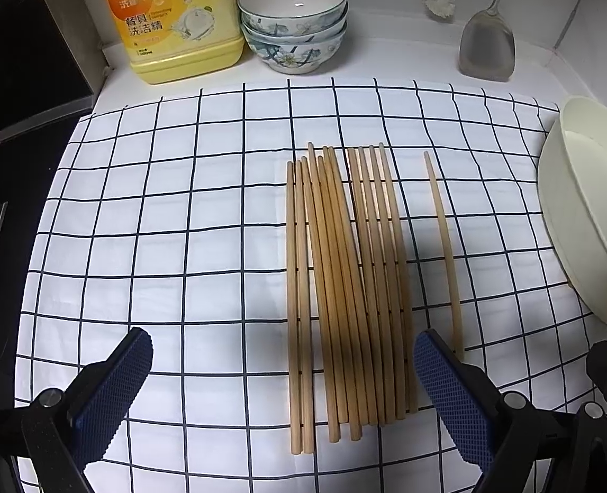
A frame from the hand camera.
Given the black grid located at (178, 256) and the surface at (339, 102), return the one closer to the camera.
The black grid located at (178, 256)
Tell me if the metal spatula located at (488, 44) is beyond 700 millimetres from the camera. (yes/no)
No
What's the depth of the surface at (203, 182) in this frame? No need to be exact. Spell it out.
Two hundred seventy-eight millimetres
Could you estimate how far the surface at (348, 72) is from the camera? No need to be exact. Spell it out.
Three hundred forty-nine millimetres
